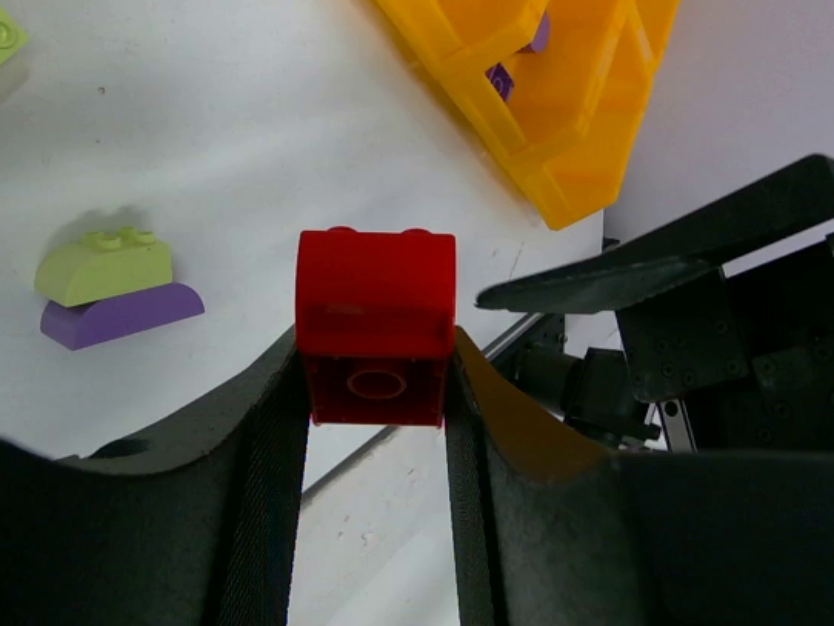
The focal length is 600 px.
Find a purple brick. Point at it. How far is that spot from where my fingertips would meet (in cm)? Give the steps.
Where the fingertips would meet: at (378, 332), depth ≈ 14.9 cm
Purple brick: at (119, 317), depth ≈ 25.8 cm
Ahead = object depth − fingertip depth = 25.8 − 14.9 = 10.9 cm
Right of the fingertips ≈ -11.6 cm
Down from the fingertips ≈ 0.7 cm
Distance = √(ahead² + right² + down²) = √(10.9² + (-11.6)² + 0.7²) = 15.9 cm
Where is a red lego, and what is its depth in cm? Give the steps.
Position in the image: (376, 294)
Opposite edges: (295, 325), (454, 327)
Apparent size = √((454 − 295)² + (327 − 325)²) = 159 px
True size ≈ 3.1 cm
Depth = focal length × true size ÷ apparent size = 600 × 3.1 ÷ 159 = 11.7 cm
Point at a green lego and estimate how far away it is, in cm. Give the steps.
Position in the image: (105, 265)
Opposite edges: (94, 233), (110, 297)
Apparent size = √((110 − 94)² + (297 − 233)²) = 66 px
True size ≈ 2.9 cm
Depth = focal length × true size ÷ apparent size = 600 × 2.9 ÷ 66 = 26.4 cm
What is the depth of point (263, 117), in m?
0.337
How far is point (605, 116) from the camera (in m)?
0.599
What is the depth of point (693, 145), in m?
0.719
